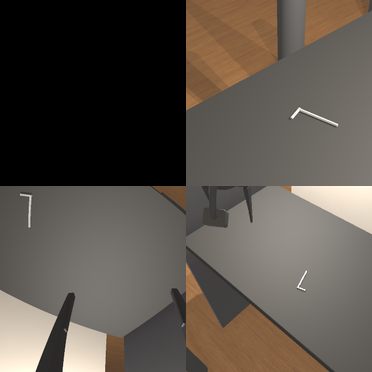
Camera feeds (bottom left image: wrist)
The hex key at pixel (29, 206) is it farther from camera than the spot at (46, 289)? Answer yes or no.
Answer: No
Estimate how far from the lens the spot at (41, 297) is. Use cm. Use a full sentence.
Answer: The camera is separated from the spot at (41, 297) by 50.7 cm.
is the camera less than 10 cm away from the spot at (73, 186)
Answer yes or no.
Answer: No
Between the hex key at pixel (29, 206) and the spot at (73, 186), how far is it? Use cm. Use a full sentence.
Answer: The 3D distance between the spot at (73, 186) and the hex key at pixel (29, 206) comes to 10.7 cm.
